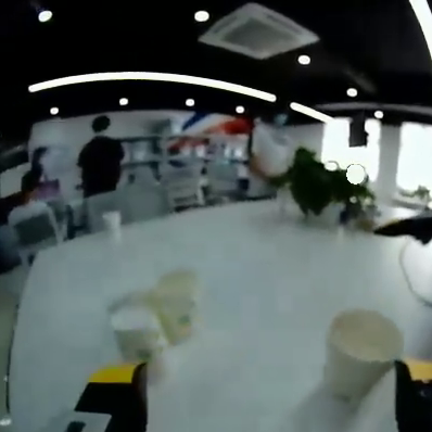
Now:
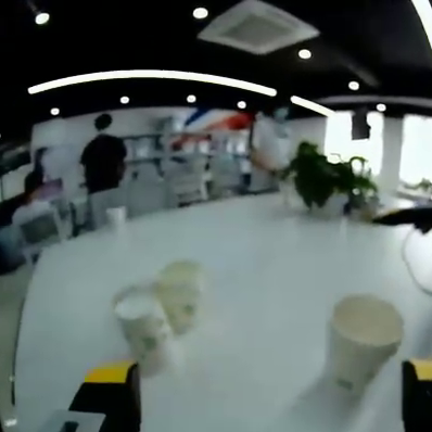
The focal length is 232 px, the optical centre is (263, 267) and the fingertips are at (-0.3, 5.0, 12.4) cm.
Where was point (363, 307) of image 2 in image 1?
[361, 324]
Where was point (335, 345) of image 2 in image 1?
[333, 360]
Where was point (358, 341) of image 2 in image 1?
[356, 356]
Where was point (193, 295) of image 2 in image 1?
[189, 306]
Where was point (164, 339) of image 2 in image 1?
[160, 351]
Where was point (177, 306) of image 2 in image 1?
[173, 317]
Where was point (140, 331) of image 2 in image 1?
[135, 343]
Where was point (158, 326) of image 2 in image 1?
[154, 338]
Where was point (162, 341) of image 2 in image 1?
[158, 353]
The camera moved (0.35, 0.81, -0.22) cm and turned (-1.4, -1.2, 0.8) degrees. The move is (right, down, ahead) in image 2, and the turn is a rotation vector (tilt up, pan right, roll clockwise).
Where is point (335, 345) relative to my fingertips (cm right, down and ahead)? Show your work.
Match in image 1: (333, 360)
Lens distortion: too large to triangulate
Depth by eye ~ 18.9 cm
Right of the camera ~ 6.4 cm
Down from the camera ~ 6.9 cm
From the fingertips = (right, down, depth) - fingertips = (6.4, 6.9, 18.9) - (-0.3, 5.0, 12.4) = (6.7, 1.9, 6.5) cm
Would the fingertips close on that exact spot? no
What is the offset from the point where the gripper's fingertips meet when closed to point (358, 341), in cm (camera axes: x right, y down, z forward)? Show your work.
Match in image 1: (356, 356)
Lens distortion: too large to triangulate
Depth by eye ~ 16.4 cm
Right of the camera ~ 7.4 cm
Down from the camera ~ 5.8 cm
From the fingertips = (right, down, depth) - fingertips = (7.4, 5.8, 16.4) - (-0.3, 5.0, 12.4) = (7.7, 0.8, 4.0) cm
Would the fingertips close on that exact spot? no
